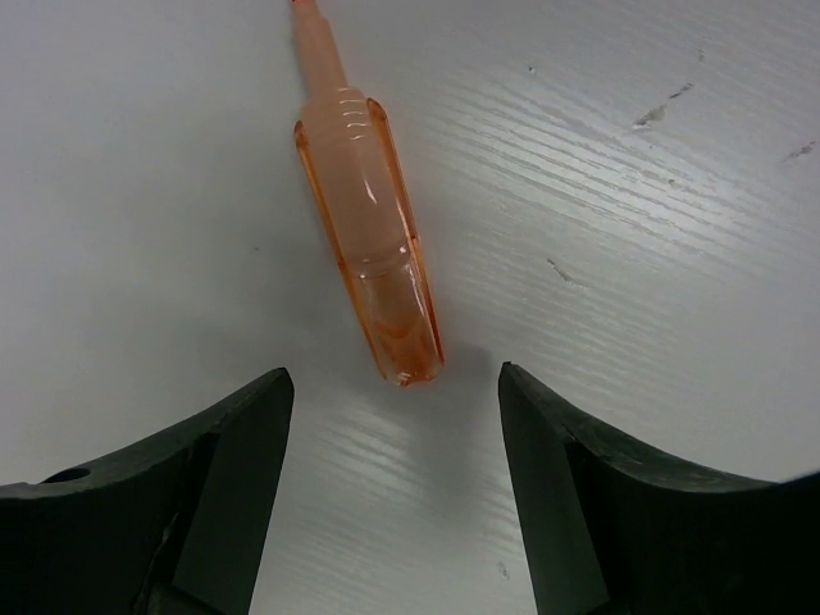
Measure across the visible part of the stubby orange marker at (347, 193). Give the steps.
True size ~ 2.6 cm
Edge pixels: (317, 202), (402, 179)
Size in pixels = sqrt((402 - 317)**2 + (202 - 179)**2) = 88 px
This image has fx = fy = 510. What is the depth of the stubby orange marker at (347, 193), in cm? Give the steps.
Distance = focal length * true size / size in pixels = 510 * 2.6 / 88 = 15.1 cm
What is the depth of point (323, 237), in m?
0.155
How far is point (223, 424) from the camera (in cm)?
9.8
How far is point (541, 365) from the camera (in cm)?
16.0
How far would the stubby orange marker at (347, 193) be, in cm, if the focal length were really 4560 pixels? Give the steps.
Distance = focal length * true size / size in pixels = 4560 * 2.6 / 88 = 134.7 cm
